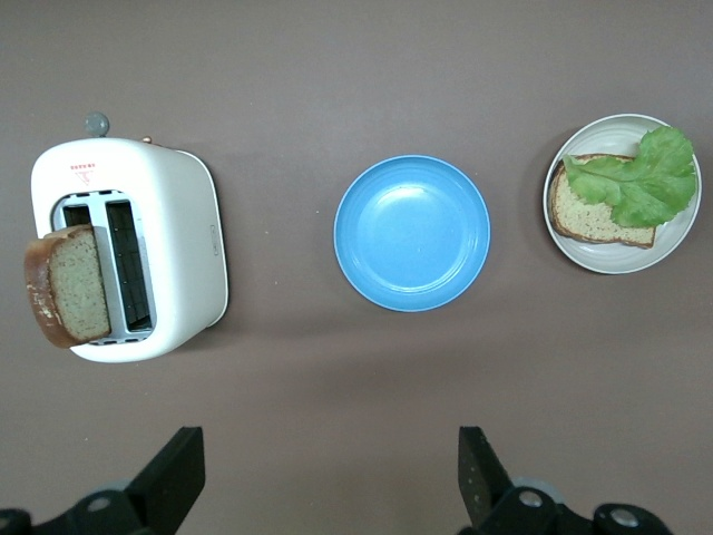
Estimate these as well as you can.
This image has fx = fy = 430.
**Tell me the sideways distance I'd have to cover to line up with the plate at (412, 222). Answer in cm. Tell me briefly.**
7.8 cm to the right, approximately.

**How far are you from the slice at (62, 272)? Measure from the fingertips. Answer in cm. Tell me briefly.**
It measures 32.8 cm.

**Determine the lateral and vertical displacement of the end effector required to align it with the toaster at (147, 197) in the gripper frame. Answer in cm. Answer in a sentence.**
The gripper should go 19.4 cm to the left and 11.1 cm up.

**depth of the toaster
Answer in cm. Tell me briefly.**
The camera is 41.1 cm from the toaster.

